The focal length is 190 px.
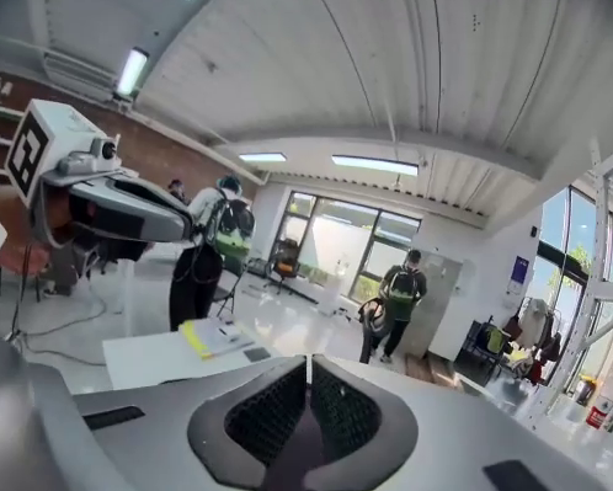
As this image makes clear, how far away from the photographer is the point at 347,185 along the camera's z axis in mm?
4184

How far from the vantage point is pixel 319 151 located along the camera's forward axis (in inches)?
127.89

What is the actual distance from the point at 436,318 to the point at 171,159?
6.00m

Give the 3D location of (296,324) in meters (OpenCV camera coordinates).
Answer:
(-0.175, 1.293, 2.870)

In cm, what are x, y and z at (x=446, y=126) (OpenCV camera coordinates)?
(145.0, -130.1, 152.0)

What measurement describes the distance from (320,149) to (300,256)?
8.784ft

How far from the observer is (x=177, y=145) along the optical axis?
11.078 feet

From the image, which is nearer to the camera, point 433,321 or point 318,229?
point 433,321

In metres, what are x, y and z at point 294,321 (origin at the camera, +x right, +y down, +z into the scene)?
(-0.199, 1.279, 2.940)

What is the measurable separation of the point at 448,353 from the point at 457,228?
90.21 inches

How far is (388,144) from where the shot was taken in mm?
1994

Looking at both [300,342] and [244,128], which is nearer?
[300,342]

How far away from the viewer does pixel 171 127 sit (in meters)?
3.04

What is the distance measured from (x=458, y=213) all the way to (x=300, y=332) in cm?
361.9

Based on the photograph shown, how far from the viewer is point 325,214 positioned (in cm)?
472.9

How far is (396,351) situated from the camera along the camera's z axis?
2765mm

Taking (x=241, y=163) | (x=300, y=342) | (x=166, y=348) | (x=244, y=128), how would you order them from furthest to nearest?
(x=241, y=163) > (x=244, y=128) > (x=300, y=342) > (x=166, y=348)

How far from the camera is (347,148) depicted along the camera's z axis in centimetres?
281.4

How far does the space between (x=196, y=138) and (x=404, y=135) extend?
405.3cm

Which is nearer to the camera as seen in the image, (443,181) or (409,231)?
(443,181)

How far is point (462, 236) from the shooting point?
286.5 cm

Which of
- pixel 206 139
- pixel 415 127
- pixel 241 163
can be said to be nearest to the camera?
pixel 415 127

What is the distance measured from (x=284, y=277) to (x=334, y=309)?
4.621ft
